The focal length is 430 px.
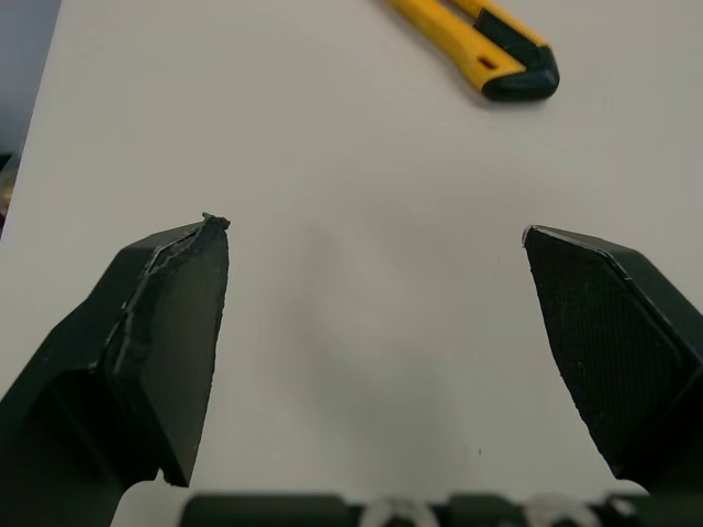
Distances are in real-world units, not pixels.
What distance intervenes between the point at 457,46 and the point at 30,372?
22.5cm

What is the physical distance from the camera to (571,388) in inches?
3.15

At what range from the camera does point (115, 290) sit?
0.061 m

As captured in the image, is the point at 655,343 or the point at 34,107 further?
the point at 34,107

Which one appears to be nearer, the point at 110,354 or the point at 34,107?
the point at 110,354

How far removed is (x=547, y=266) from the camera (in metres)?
0.090

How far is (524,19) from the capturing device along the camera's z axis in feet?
0.740

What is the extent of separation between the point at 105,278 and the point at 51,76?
27.6 centimetres

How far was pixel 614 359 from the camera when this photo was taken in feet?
0.221

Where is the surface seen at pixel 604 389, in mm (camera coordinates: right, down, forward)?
(42, 21, 70)

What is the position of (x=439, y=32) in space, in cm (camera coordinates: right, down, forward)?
(4.6, -12.1, 22.4)

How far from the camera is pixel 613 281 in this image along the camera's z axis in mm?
67

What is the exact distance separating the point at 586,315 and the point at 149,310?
2.80 inches

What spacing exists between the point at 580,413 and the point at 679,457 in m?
0.019

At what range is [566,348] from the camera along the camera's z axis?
3.24 inches

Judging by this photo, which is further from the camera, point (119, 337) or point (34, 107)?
point (34, 107)

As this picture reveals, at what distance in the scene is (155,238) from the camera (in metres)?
0.075

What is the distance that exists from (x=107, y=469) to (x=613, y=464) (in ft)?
0.253

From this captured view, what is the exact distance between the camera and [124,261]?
0.217 feet

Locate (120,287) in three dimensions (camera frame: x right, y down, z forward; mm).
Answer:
(-34, 4, 62)

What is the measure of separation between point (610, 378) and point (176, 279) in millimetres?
71
